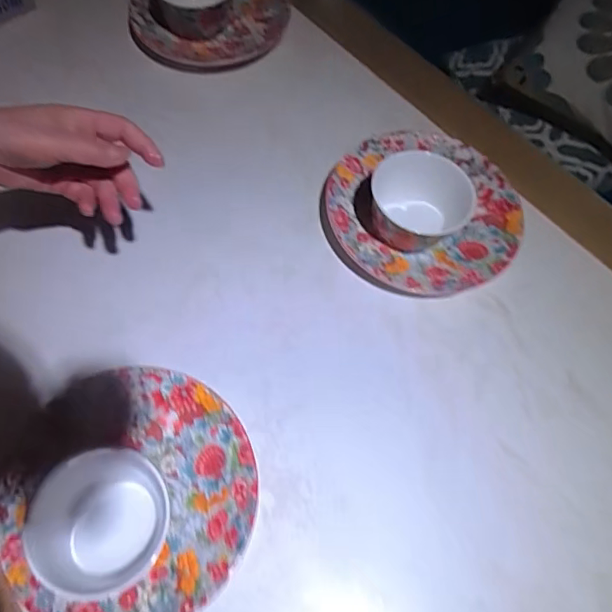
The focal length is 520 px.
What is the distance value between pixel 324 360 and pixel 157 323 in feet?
0.573

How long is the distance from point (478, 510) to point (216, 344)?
0.285 metres

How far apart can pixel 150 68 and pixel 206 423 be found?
511 millimetres

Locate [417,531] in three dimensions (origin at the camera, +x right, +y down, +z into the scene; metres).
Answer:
(0.095, 0.195, 0.460)

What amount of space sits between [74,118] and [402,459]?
0.399 meters

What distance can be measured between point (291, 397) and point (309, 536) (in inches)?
4.83

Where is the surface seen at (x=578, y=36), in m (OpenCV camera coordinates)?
(0.434, -0.432, 0.867)

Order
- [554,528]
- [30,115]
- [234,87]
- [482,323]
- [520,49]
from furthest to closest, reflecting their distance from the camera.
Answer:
1. [520,49]
2. [234,87]
3. [482,323]
4. [554,528]
5. [30,115]

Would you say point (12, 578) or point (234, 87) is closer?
point (12, 578)

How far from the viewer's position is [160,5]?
67.8 cm

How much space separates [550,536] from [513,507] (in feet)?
0.120

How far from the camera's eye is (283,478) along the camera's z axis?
465mm

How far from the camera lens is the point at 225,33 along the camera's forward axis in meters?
0.702

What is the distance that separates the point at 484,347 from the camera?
0.527 meters

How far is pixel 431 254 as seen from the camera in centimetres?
56.6

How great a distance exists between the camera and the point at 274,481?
46.3 centimetres

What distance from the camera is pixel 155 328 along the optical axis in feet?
1.722

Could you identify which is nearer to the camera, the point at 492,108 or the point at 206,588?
the point at 206,588

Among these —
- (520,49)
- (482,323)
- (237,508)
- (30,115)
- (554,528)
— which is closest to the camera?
(30,115)

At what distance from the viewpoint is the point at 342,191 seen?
22.74 inches

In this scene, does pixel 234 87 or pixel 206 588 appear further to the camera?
pixel 234 87

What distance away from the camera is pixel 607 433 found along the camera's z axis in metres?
0.507

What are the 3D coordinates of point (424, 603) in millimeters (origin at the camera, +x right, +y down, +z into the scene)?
(96, 244, 437)
